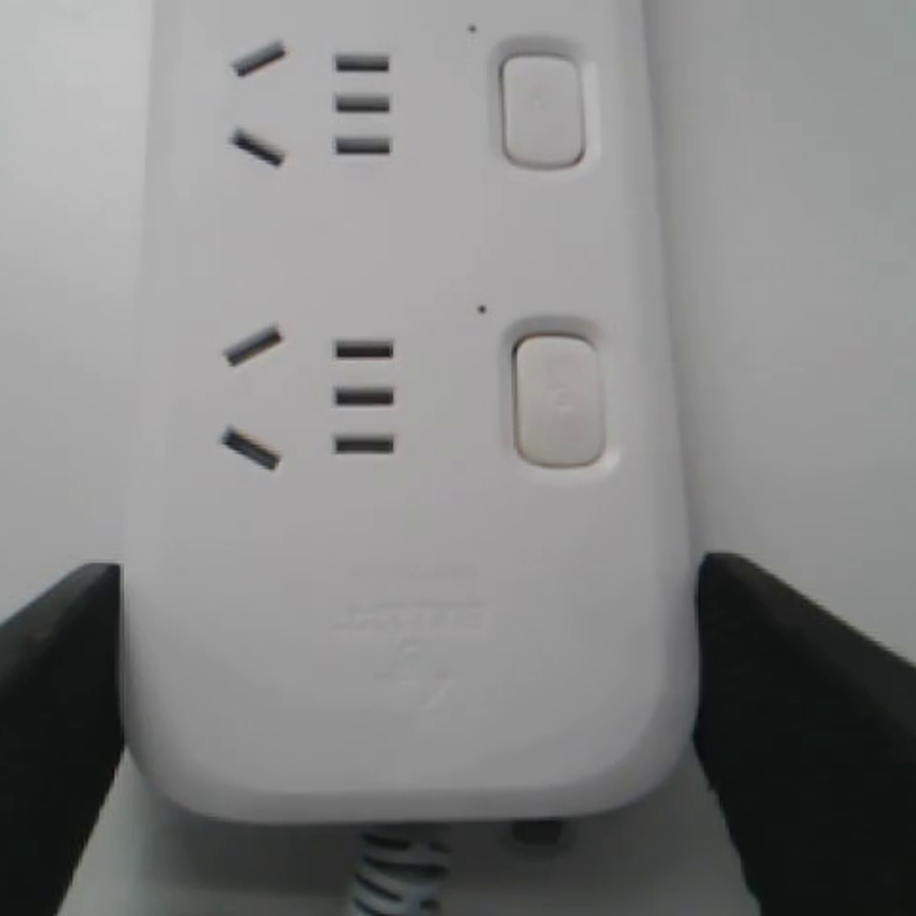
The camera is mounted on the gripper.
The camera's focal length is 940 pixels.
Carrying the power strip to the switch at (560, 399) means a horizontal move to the right in the frame.
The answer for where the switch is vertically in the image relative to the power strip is up.
